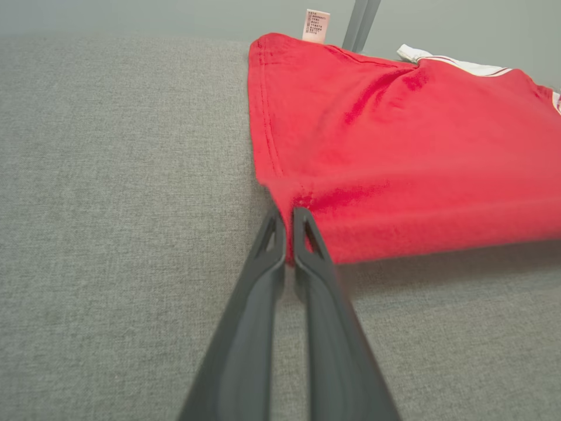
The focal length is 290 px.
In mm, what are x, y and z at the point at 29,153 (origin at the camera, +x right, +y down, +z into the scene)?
(-161, -37, 176)

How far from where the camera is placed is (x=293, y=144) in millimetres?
213

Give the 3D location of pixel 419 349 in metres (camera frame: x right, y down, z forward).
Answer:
(0.071, 0.072, 0.148)

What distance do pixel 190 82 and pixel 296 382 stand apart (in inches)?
9.40

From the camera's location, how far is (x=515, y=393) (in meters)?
0.146

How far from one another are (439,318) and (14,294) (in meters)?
0.215

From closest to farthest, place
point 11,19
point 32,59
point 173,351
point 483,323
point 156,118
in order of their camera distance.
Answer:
1. point 173,351
2. point 483,323
3. point 156,118
4. point 32,59
5. point 11,19

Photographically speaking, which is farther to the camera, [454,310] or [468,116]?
[468,116]

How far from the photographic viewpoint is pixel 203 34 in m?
0.561

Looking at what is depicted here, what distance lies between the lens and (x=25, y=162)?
171 mm

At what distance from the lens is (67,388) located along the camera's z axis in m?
0.114

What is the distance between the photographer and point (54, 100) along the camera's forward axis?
0.209 m

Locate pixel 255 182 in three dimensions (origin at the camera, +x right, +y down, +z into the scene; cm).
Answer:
(-1.7, -1.8, 18.7)

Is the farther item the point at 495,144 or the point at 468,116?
the point at 468,116

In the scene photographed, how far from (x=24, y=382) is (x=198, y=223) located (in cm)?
10.0

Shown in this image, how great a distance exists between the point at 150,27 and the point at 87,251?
558 mm

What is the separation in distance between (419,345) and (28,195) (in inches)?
9.07

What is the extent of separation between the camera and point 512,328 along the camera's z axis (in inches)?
6.39

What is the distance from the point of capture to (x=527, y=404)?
144 mm

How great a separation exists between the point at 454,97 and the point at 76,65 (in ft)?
1.213

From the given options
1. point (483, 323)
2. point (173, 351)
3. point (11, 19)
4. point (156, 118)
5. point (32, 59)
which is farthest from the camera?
point (11, 19)

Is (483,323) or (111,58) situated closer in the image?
(483,323)

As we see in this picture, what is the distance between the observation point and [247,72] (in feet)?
0.899
